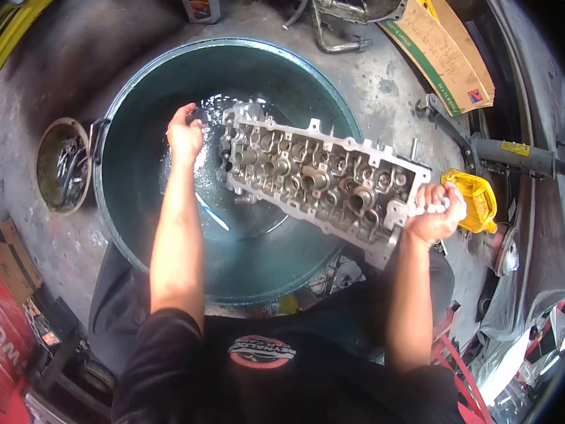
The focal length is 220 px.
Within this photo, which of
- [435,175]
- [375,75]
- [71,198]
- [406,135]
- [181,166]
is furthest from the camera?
[435,175]

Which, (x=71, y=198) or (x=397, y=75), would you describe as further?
(x=397, y=75)

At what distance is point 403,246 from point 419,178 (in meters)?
0.11

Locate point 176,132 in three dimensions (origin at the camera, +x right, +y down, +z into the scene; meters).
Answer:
(-0.190, -0.148, 0.345)

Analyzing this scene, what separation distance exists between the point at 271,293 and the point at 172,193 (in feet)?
1.00

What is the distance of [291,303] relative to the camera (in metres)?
0.70

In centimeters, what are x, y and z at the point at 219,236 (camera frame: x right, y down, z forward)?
(-19.6, 7.5, 65.2)

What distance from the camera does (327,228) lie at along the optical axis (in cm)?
38.9

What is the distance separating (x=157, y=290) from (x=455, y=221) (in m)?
0.45

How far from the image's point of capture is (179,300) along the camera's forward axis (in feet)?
0.89

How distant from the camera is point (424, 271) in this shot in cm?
27.9

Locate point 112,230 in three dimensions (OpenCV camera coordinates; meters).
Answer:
(-0.361, 0.037, 0.359)

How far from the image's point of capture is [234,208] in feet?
2.11

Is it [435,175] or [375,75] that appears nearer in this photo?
[375,75]

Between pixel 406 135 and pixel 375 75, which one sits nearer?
pixel 375 75

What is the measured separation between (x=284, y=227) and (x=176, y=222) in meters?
0.40

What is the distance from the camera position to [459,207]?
234mm

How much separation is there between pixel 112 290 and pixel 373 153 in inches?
20.06

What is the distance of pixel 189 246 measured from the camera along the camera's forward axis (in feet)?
1.03

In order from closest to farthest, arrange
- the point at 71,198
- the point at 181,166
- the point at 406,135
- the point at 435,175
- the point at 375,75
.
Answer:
the point at 181,166
the point at 71,198
the point at 375,75
the point at 406,135
the point at 435,175

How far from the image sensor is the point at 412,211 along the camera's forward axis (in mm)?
306

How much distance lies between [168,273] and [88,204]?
63.4 centimetres

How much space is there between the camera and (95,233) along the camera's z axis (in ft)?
1.96
